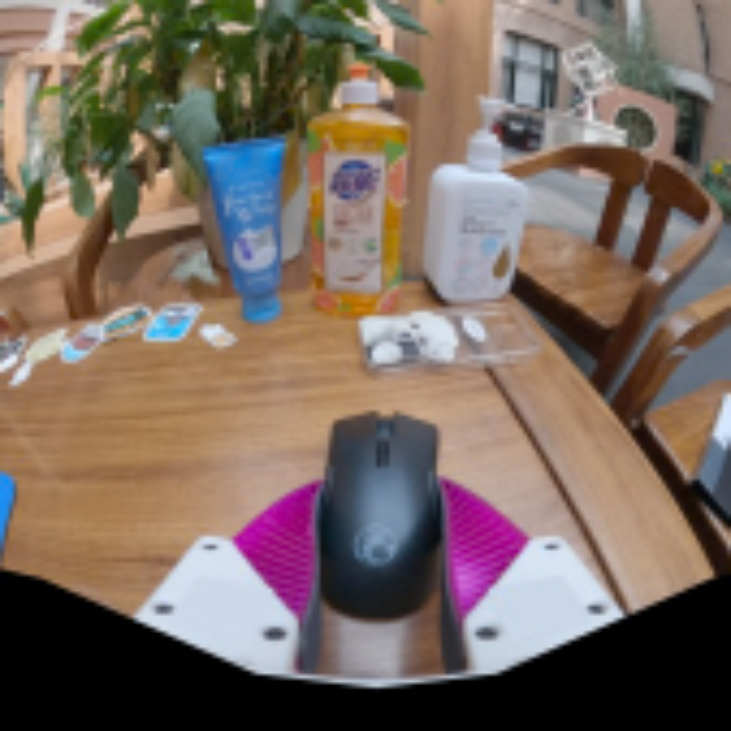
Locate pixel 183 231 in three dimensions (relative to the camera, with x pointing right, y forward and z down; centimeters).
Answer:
(-66.3, 119.7, -47.6)

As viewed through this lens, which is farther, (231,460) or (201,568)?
(231,460)

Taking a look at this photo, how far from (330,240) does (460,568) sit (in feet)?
0.867

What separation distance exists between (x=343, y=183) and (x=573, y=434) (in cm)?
24.9

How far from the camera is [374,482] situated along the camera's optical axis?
5.54 inches

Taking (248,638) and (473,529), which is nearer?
(248,638)

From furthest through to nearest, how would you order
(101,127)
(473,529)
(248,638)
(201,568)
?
(101,127), (473,529), (201,568), (248,638)

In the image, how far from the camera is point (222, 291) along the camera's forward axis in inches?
27.62

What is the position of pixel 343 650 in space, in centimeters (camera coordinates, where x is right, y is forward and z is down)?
(-1.1, 13.5, 13.1)

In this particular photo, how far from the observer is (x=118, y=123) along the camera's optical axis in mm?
596

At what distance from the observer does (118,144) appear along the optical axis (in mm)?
557

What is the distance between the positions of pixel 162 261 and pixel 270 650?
39.37 inches

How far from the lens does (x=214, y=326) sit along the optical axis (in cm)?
33.0

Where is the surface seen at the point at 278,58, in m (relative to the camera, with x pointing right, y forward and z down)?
(-0.157, 0.480, -0.529)

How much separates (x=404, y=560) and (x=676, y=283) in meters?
0.768

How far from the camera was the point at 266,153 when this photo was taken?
0.258 m

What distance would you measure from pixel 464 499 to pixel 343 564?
52 mm

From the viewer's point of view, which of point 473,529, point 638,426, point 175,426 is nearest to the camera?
point 473,529

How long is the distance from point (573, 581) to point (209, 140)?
588 millimetres

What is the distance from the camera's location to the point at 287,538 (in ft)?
0.367

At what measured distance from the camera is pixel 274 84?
0.528m

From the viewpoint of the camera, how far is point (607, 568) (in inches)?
6.11

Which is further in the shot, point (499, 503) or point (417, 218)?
point (417, 218)
